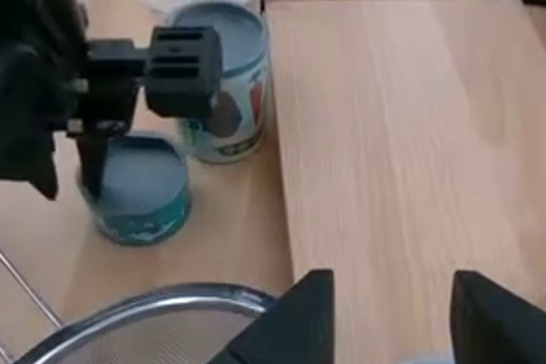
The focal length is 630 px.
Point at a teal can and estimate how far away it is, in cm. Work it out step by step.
Location: (223, 138)
Endpoints: (216, 0), (230, 162)
Size in the image = sqrt((230 - 216)^2 + (162 - 0)^2) = 163 px
Real size ≈ 10.2 cm
Depth = focal length * real size / size in the image = 630 * 10.2 / 163 = 39.4 cm
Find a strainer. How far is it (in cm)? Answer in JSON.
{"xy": [119, 357], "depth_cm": 31.2}
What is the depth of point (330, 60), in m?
0.42
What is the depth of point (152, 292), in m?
0.32
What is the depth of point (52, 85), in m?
0.25
